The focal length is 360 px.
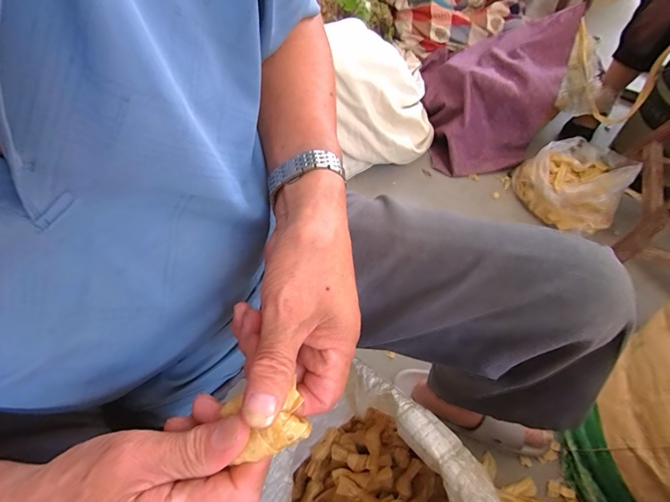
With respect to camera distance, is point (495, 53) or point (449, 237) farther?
point (495, 53)

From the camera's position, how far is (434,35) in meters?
1.35

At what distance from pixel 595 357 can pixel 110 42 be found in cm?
46.4

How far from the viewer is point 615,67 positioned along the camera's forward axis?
1.04 metres

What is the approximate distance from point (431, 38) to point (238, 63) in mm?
1392

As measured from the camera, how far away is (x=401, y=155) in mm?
980

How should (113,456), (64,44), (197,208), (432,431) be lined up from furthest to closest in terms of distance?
(432,431) → (197,208) → (113,456) → (64,44)

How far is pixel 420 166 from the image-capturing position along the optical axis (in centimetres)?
106.9

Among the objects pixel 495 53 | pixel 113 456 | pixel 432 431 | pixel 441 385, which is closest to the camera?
pixel 113 456

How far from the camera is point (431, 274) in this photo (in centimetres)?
32.3

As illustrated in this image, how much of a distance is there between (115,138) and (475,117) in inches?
41.79

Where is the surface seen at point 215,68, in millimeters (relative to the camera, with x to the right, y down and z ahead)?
(-69, -105, 206)

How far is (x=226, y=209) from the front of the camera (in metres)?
0.23

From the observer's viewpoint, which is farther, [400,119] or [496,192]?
[496,192]

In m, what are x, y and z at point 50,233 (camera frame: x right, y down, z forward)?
(-0.134, -0.008, 0.168)

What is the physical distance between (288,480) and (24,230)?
0.39 metres

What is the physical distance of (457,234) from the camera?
331 mm

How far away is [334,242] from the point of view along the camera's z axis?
0.22 meters

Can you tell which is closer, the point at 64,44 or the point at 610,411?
the point at 64,44

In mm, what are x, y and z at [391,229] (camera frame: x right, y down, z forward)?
(54, -21, 344)

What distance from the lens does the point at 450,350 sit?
1.163ft

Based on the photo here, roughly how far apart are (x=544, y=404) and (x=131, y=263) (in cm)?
48.8

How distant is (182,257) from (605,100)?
1.28 m
